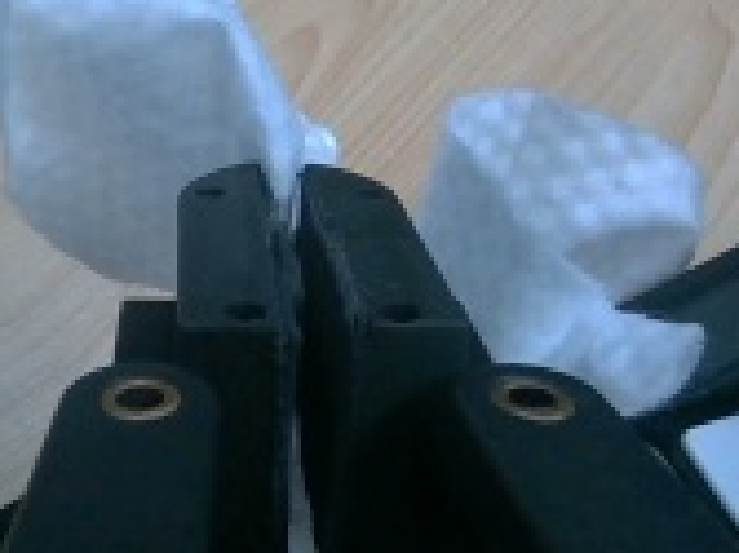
Could you work out the distance between the spot at pixel <719, 413> and the spot at pixel <568, 294>? I need it in cm. A rough figure will do. Tell me briefly.
Just about 2 cm.

Could you work out the distance between the spot at pixel <396, 68> and the spot at pixel <506, 404>? I need it in cm. A rough figure will do. Tell me briefly.
Just about 24 cm.

Could you work out the distance between the spot at pixel <458, 59> and the spot at pixel <621, 37>? I need it in cm. A rough figure will do. Tell me briefly.
Just about 7 cm.

delta depth the spot at pixel <621, 37> vs the spot at pixel <568, 294>? I need it in cm. A rough figure will do. Tell me briefly.
25 cm farther.

Out of the spot at pixel <134, 502> and the spot at pixel <458, 59>, which is closer in? Tell me briefly.
The spot at pixel <134, 502> is nearer.

